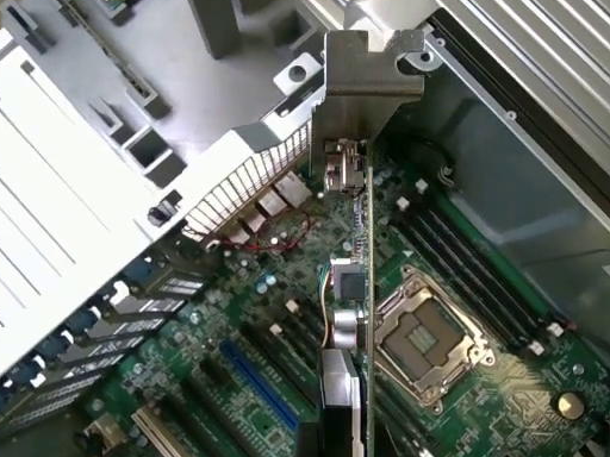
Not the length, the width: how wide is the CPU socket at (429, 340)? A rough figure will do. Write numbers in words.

Eight centimetres

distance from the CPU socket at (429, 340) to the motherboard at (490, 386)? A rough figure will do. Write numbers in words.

Six centimetres

